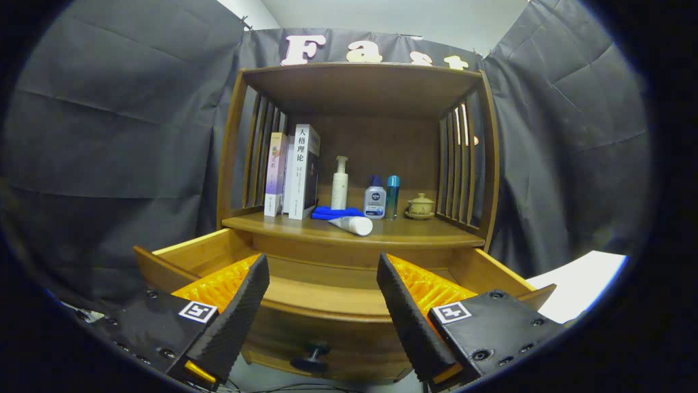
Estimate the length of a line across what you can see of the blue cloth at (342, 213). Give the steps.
Real size ≈ 13.0 cm
Edges: (312, 213), (362, 213)
Size in pixels = 362 - 312 = 50 px
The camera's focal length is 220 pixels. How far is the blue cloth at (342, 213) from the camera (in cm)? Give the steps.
Depth = focal length * real size / size in pixels = 220 * 13.0 / 50 = 57.2 cm
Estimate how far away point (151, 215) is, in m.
0.683
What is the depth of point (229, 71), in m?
1.195
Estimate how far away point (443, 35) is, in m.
1.961
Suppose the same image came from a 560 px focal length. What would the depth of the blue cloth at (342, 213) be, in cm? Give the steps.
Depth = focal length * real size / size in pixels = 560 * 13.0 / 50 = 145.6 cm
